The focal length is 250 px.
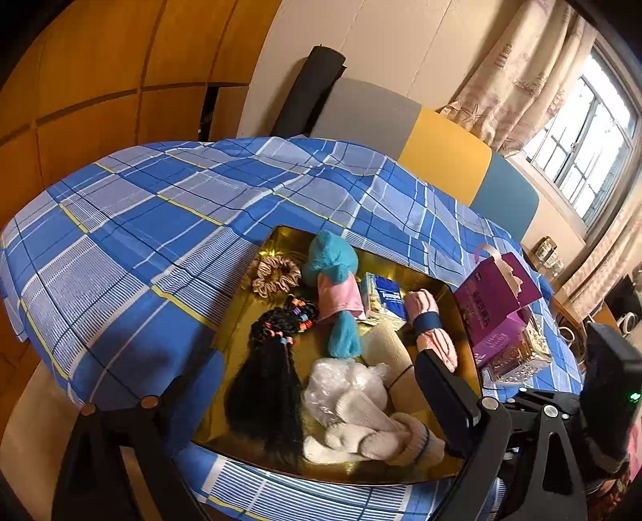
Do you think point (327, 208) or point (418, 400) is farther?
point (327, 208)

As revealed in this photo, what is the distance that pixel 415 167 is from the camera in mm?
903

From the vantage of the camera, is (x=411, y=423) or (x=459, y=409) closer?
(x=459, y=409)

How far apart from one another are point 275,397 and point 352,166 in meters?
0.704

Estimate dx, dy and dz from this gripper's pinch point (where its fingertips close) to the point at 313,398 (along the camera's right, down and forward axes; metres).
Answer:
(-0.004, 0.065, 0.060)

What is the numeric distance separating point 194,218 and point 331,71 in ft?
3.340

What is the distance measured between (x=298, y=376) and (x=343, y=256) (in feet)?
0.469

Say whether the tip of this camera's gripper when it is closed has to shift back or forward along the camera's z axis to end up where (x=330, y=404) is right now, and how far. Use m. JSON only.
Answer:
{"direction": "forward", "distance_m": 0.057}

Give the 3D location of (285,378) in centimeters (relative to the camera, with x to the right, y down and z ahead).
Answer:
(-2.9, 8.5, 19.9)

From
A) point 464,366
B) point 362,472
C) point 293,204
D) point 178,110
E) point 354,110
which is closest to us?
point 362,472

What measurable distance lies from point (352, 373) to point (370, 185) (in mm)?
558

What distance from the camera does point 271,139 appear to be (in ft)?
2.179

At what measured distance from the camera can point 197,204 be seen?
1.256 feet

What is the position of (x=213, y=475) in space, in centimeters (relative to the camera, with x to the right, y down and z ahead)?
(-8.7, 16.1, 14.1)

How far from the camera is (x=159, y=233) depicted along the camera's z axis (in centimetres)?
30.7

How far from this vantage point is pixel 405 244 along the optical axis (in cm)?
50.5

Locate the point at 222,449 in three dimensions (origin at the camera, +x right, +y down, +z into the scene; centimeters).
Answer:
(-8.0, 14.0, 15.7)

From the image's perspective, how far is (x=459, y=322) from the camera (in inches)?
11.75

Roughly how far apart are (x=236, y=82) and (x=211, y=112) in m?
0.255

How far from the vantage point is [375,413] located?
18.5 centimetres

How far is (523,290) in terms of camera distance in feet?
0.735

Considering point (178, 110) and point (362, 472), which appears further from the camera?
point (178, 110)

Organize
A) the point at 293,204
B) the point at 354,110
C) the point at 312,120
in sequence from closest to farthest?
1. the point at 293,204
2. the point at 354,110
3. the point at 312,120

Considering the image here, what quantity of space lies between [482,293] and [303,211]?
1.123 feet

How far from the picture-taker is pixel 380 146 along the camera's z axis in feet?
2.940

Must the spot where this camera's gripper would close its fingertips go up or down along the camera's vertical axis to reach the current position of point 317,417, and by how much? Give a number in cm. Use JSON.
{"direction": "down", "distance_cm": 8.1}

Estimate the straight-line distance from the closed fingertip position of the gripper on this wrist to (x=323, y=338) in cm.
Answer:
14.8
